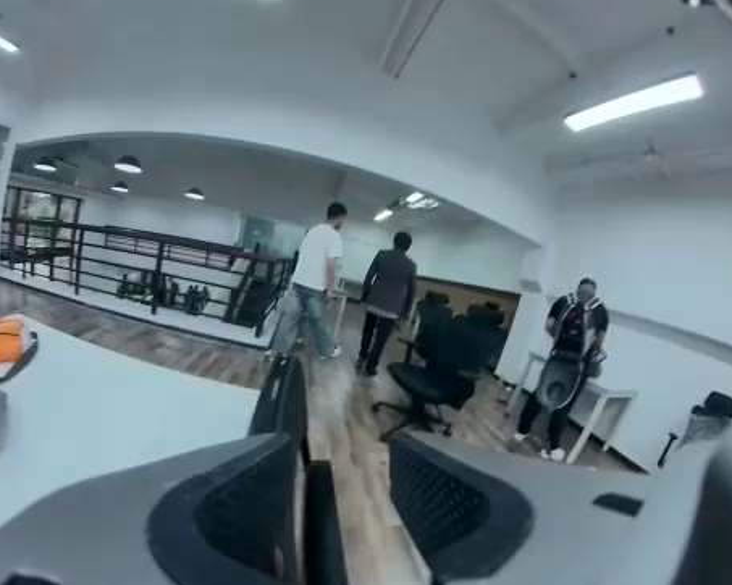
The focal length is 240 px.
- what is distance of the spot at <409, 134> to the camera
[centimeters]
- approx. 256.4 cm
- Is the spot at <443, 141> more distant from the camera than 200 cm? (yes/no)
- yes
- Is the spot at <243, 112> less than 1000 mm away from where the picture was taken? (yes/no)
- no
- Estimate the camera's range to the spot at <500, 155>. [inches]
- approx. 111.0 in
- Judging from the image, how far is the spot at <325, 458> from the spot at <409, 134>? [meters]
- approx. 3.170 m
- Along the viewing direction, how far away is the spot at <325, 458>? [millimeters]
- approx. 1239 mm
